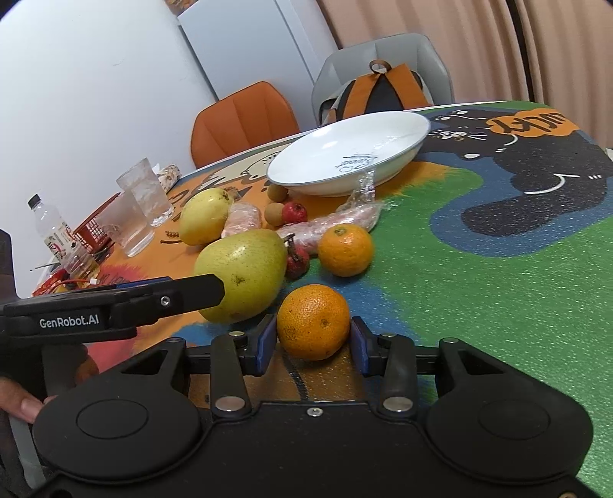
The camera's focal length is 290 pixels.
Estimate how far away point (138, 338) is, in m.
0.250
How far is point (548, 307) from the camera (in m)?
0.123
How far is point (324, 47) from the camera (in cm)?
106.0
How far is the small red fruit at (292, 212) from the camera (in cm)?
29.0
